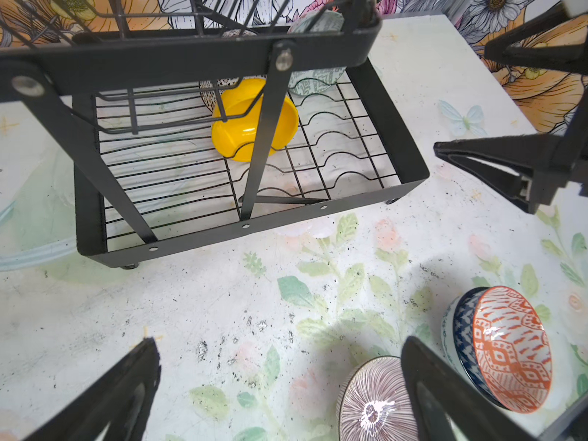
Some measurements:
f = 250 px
Question: How far is the dish rack seen at (166,198) from the end effector fingertips?
Answer: 28.3 centimetres.

